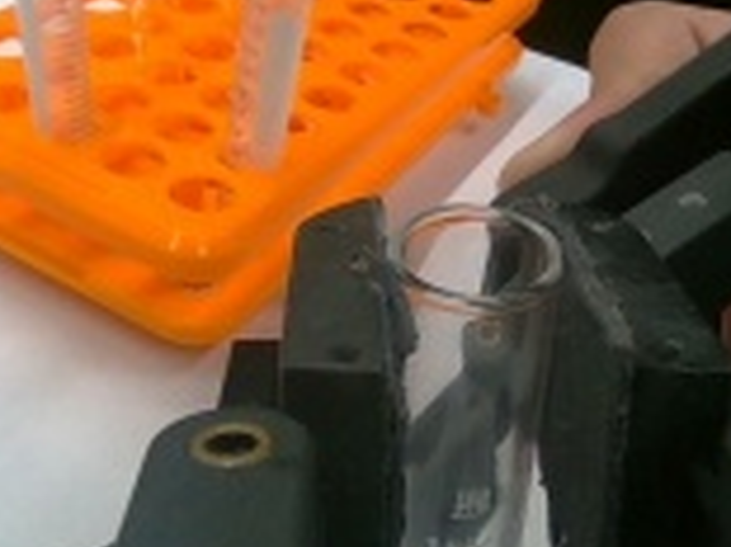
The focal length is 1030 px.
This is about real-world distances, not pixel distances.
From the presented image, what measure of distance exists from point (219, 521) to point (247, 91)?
0.201m

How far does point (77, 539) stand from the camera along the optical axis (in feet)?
0.773

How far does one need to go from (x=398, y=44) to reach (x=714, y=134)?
0.204 m

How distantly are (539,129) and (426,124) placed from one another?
8.4 centimetres

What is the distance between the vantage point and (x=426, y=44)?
1.150 feet

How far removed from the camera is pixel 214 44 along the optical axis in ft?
1.084

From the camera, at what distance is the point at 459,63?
353mm

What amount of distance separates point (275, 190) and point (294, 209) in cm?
1.2

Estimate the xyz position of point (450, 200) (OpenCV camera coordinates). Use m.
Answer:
(0.031, -0.026, 0.372)

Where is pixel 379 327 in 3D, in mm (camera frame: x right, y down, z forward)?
(1, 5, 86)

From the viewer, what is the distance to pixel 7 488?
0.798 ft

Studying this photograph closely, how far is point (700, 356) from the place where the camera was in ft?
0.264

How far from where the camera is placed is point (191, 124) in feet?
0.963

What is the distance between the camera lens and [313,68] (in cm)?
32.4

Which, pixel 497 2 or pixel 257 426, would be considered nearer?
pixel 257 426

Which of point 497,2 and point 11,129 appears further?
point 497,2

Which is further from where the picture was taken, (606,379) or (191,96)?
(191,96)

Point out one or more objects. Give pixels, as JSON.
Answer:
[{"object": "orange rack", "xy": [299, 63]}]
